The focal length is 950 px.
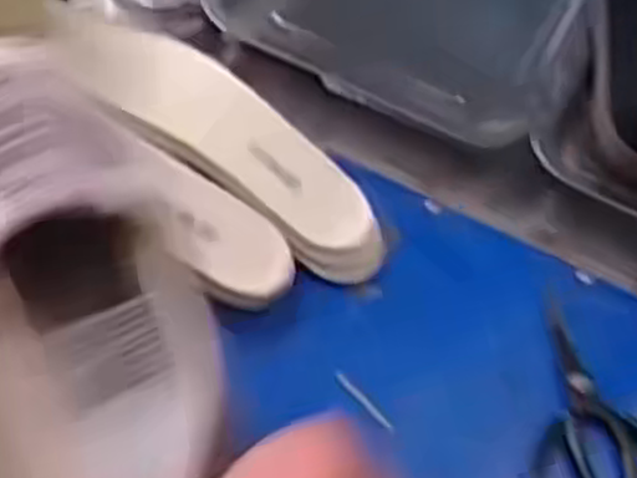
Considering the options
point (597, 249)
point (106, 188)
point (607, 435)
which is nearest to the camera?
point (106, 188)

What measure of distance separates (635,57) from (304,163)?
11.35 inches

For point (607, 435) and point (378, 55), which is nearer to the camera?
point (607, 435)

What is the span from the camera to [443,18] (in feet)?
2.61

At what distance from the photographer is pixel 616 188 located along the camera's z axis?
68.7cm

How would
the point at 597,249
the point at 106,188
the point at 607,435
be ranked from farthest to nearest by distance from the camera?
the point at 597,249
the point at 607,435
the point at 106,188

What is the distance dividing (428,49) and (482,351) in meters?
0.25

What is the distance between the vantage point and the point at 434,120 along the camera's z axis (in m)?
0.72

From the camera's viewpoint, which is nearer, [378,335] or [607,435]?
[607,435]

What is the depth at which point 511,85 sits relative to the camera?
732 mm

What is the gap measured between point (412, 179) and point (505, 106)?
88 mm

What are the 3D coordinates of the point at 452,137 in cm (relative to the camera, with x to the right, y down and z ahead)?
(9.9, -7.7, 71.8)

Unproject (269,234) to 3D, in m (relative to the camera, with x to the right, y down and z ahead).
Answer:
(-0.032, -0.003, 0.612)

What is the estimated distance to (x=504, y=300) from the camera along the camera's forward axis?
2.189 feet

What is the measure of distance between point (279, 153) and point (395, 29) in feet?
0.64

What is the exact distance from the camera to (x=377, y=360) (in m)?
0.72

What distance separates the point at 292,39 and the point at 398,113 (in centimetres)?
10.8

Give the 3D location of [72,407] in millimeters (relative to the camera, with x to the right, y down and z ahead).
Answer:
(-87, 59, 334)

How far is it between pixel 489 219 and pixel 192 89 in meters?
0.24

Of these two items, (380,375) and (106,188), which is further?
(380,375)

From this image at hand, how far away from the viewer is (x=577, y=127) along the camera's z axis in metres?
0.70

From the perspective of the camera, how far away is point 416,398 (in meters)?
0.71

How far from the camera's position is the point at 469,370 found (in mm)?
685
